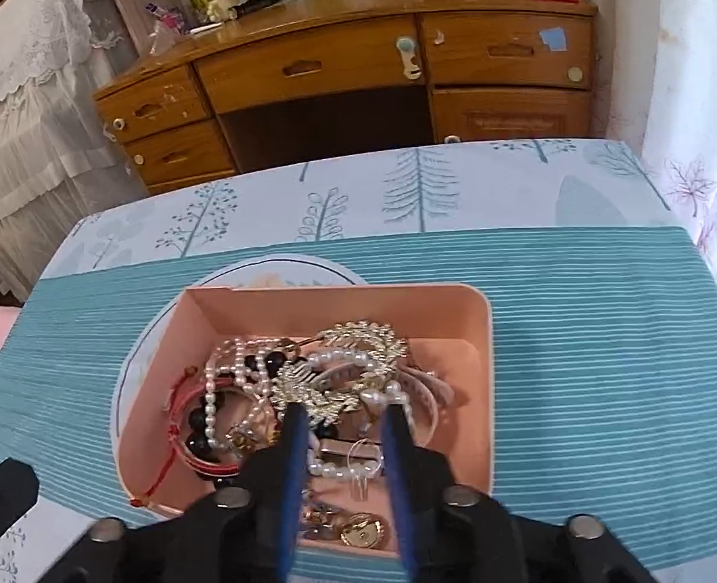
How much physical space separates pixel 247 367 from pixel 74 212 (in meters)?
1.200

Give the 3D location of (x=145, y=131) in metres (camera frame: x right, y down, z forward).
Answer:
(-0.552, -0.431, 0.931)

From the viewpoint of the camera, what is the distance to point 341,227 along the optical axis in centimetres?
32.4

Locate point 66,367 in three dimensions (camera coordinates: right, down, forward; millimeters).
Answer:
(-253, 62, 291)

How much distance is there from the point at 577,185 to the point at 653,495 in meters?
0.248

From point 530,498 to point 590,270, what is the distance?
15.6cm

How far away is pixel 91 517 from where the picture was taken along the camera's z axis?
0.196 m

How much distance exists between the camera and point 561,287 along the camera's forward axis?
244 mm

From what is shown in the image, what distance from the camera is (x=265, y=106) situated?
0.861m

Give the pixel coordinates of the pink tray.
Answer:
[484,394]

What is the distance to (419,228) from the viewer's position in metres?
0.306

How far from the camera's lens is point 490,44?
0.658 meters

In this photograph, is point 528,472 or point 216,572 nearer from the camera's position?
point 216,572

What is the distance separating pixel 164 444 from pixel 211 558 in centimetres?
17.2

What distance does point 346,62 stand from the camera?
0.748 meters

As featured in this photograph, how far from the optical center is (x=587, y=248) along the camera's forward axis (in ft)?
0.853

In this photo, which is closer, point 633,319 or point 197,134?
point 633,319

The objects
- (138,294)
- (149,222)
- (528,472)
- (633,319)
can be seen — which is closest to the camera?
(528,472)

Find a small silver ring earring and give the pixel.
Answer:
(364, 462)
